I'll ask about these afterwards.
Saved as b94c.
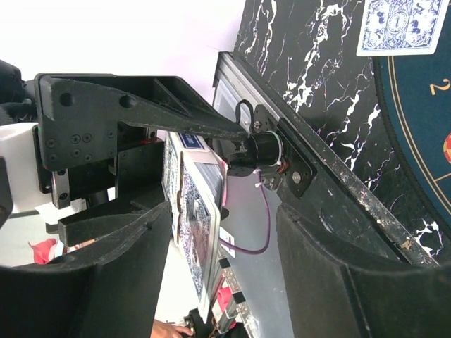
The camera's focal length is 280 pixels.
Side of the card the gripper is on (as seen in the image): left
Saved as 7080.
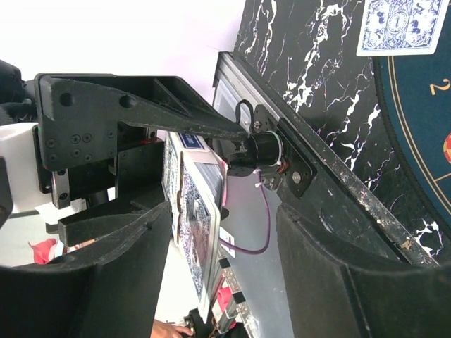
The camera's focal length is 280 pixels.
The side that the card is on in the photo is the right.
